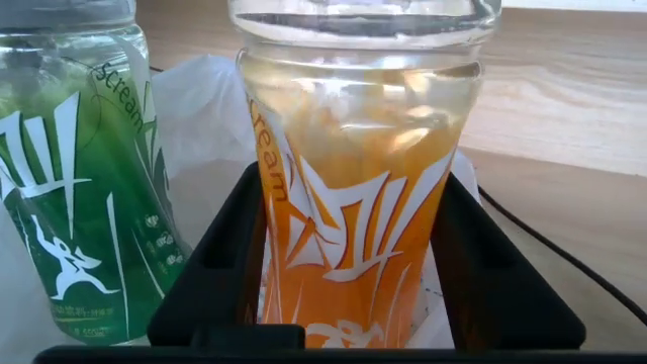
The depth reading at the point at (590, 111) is 38.4 cm.
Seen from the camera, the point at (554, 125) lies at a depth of 40.4 cm.
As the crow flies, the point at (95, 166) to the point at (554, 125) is 46.9 cm.
